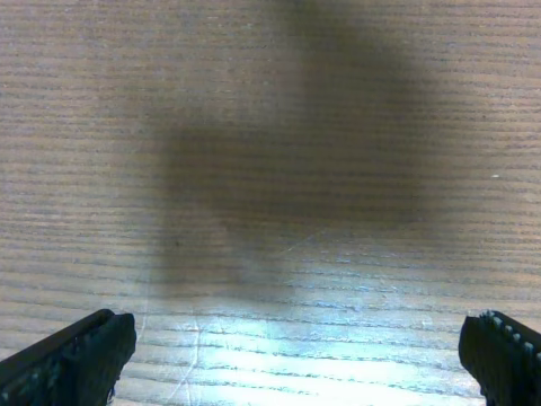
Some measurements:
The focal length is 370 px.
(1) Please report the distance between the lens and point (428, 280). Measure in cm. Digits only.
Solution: 14.7
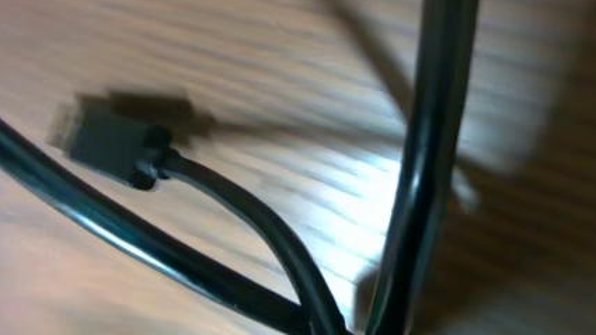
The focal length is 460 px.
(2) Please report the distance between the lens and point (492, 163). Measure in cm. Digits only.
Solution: 7.3
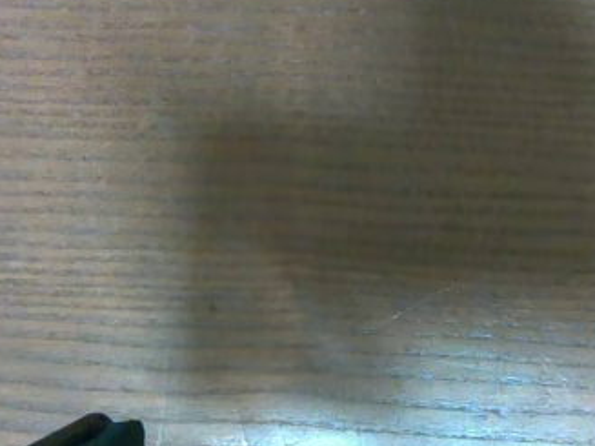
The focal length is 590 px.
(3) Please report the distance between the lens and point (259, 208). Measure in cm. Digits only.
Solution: 15.7
